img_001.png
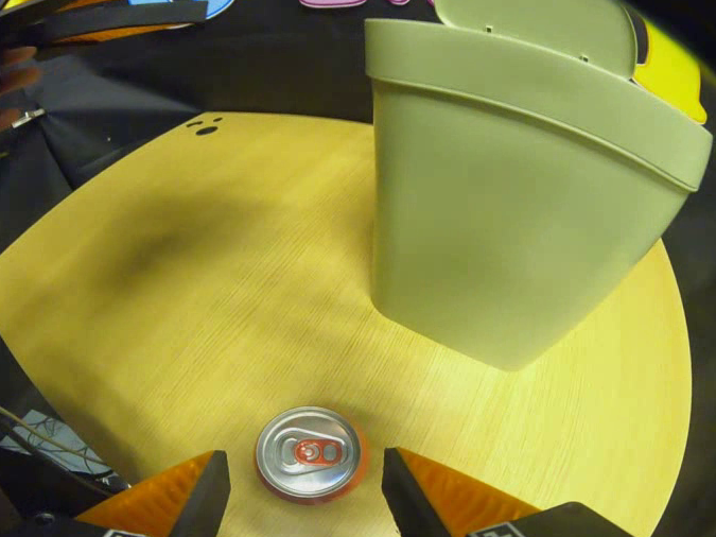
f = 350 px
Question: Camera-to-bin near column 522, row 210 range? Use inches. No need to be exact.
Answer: 6 inches.

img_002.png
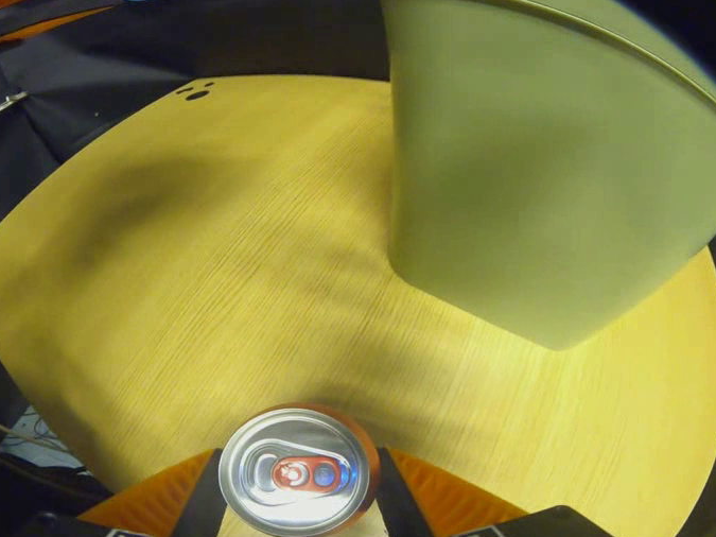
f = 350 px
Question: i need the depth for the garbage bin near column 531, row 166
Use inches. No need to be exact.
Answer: 5 inches.

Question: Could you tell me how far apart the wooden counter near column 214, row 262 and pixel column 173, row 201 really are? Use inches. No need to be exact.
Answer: 5 inches.

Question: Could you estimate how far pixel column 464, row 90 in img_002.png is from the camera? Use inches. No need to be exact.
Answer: 5 inches.

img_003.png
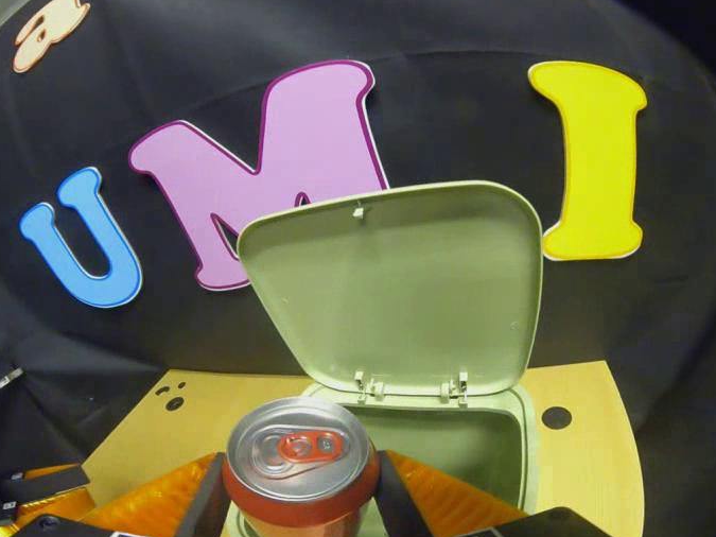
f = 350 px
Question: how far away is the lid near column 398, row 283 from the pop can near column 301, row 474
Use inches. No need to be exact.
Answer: 6 inches.

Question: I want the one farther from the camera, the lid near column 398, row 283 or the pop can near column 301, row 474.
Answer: The lid.

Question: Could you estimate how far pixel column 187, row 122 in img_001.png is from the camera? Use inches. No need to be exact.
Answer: 29 inches.

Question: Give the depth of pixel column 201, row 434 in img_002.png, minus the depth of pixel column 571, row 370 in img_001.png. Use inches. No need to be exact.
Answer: -4 inches.

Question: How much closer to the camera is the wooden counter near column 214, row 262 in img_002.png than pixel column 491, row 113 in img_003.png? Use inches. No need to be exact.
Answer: 2 inches.

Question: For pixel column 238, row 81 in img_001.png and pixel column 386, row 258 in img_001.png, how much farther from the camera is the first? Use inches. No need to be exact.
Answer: 15 inches.

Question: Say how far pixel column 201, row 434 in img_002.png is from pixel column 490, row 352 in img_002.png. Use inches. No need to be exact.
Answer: 8 inches.

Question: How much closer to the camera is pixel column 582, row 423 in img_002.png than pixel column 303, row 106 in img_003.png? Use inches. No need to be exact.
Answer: 7 inches.

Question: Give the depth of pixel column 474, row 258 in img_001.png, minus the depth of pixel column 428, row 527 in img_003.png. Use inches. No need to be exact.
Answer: 5 inches.

